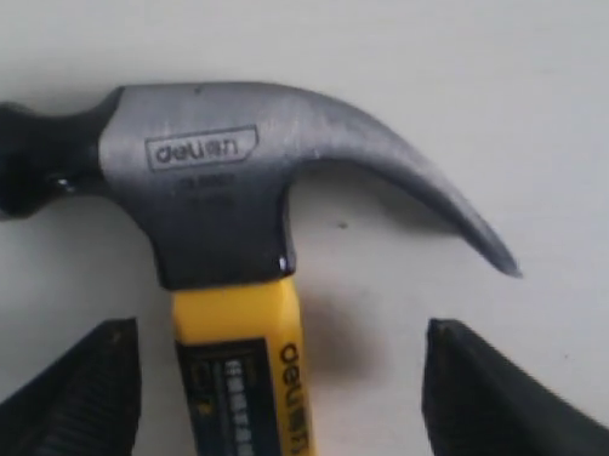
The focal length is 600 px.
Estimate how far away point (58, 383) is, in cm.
8.9
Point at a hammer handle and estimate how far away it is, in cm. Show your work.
Position in the image: (238, 334)
Opposite edges: (190, 413), (308, 398)
Size in the image = √((308 − 190)² + (413 − 398)²) = 119 px
True size ≈ 2.1 cm
Distance from the camera = focal length × true size ÷ size in the image = 600 × 2.1 ÷ 119 = 10.6 cm
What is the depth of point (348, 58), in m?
0.12
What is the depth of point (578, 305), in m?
0.13
